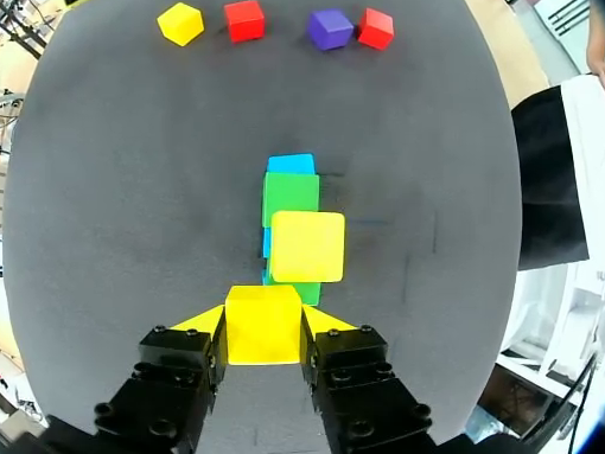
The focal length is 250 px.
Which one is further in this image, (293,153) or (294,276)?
(293,153)

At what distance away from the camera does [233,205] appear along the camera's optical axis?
0.605 feet

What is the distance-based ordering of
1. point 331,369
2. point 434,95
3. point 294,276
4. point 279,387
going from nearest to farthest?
1. point 331,369
2. point 294,276
3. point 279,387
4. point 434,95

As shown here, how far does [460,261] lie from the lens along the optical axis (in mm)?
220

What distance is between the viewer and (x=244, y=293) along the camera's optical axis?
0.10 m

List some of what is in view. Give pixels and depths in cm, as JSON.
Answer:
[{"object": "green cubes", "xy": [291, 198], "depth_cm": 13.1}, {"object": "loose yellow cube", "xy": [179, 23], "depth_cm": 14.5}, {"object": "blue cubes", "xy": [291, 162], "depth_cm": 16.1}, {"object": "held yellow cube", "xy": [262, 326], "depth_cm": 9.2}, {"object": "purple cube", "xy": [330, 29], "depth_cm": 16.7}, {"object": "placed yellow cube", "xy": [306, 245], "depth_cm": 10.5}]

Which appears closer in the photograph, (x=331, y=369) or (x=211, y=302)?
(x=331, y=369)

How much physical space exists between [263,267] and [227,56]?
18.9 centimetres

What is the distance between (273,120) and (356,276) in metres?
0.14

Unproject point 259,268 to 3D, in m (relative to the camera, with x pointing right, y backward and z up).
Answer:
(-0.033, -0.188, -0.032)

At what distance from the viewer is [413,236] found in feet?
0.69

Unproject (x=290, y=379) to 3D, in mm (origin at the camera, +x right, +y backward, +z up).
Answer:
(-7, -193, -136)

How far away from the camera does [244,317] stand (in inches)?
3.60

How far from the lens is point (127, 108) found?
0.546 ft

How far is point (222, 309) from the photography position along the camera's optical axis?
0.10m

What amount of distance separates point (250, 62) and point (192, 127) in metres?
0.08

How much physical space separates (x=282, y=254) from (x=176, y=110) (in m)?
0.16

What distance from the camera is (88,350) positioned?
16.0 centimetres
